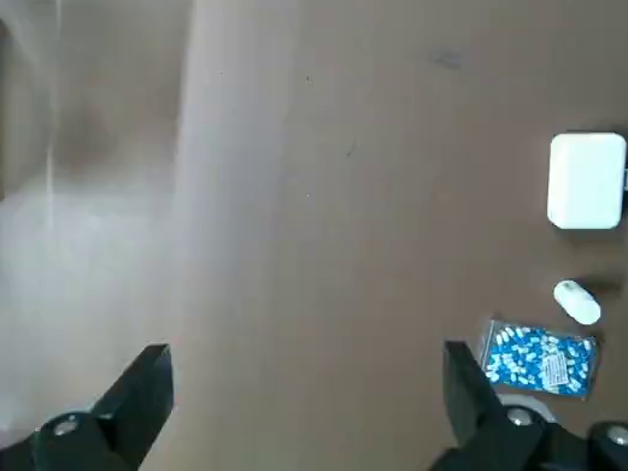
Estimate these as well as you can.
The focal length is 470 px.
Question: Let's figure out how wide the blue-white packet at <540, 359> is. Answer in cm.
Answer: That'd be about 8.5 centimeters.

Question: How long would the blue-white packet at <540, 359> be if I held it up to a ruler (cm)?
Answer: My estimate is 14.3 centimeters.

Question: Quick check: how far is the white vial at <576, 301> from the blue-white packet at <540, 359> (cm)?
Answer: Straight line: 9.9 centimeters.

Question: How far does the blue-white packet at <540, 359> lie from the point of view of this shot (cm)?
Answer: The blue-white packet at <540, 359> sits about 57.9 centimeters away.

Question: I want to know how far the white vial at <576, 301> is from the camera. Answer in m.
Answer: Maybe 0.532 meters.

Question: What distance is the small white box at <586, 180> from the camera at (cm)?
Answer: Roughly 51.7 centimeters.

